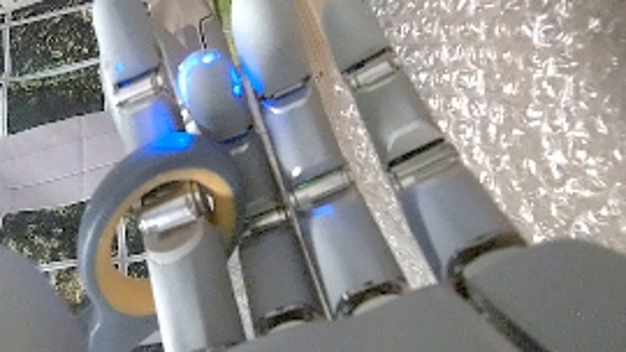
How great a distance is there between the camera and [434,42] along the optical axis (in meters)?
0.32

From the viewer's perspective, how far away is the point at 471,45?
292 mm

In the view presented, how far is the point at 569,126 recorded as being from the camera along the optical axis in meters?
0.24

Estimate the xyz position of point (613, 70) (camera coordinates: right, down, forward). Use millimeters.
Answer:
(102, -34, 217)

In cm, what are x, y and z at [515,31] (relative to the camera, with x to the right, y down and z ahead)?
(8.5, -5.9, 26.0)

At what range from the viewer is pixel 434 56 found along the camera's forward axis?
326 millimetres

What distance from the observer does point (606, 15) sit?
215mm

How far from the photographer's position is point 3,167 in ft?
2.60

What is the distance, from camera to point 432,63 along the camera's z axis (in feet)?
1.08

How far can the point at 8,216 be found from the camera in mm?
743

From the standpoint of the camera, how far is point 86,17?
96.4cm

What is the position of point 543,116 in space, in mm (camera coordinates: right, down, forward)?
(95, -23, 255)
